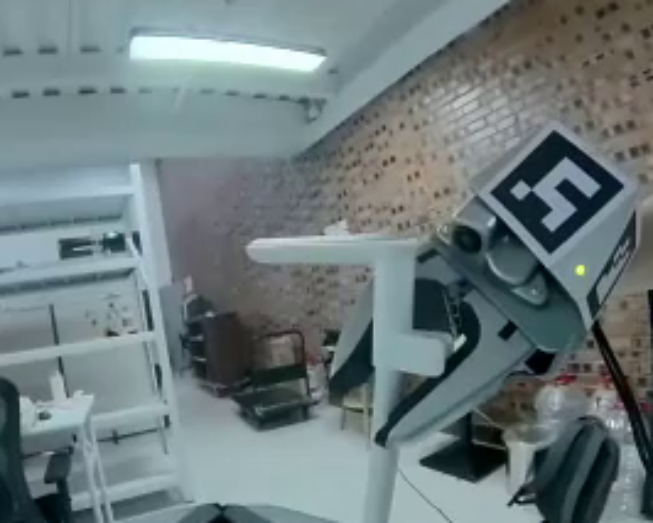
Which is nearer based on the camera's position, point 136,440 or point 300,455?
point 300,455

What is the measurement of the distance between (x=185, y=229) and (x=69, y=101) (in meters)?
4.498

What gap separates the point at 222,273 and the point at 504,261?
5.440 m

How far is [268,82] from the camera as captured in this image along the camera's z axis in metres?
2.842

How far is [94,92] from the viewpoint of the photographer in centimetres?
235.0

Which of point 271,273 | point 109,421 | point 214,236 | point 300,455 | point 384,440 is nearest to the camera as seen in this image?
point 384,440

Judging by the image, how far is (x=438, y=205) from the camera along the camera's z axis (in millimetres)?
2496

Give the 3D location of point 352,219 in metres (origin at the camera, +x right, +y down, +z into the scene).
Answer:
(0.215, -0.345, 3.146)

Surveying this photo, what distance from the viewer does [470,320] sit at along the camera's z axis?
0.743 feet

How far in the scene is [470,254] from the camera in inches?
9.02

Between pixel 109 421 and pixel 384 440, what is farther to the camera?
pixel 109 421

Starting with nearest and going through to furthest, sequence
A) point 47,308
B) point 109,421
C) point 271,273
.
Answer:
1. point 109,421
2. point 47,308
3. point 271,273

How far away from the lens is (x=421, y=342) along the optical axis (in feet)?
0.696

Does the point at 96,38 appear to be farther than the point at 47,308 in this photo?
No

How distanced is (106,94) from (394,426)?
3088 millimetres

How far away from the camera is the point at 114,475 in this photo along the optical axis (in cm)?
169.4

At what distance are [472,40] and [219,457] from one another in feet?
10.536

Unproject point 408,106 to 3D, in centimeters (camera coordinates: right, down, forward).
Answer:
(59.1, -105.8, 258.0)

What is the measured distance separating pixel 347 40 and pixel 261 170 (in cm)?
184.3

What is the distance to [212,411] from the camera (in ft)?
11.954

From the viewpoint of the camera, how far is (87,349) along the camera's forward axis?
5.216 feet

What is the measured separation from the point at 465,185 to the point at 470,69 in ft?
2.261

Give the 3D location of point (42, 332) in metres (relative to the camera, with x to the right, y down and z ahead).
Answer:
(-2.478, 0.596, 2.595)
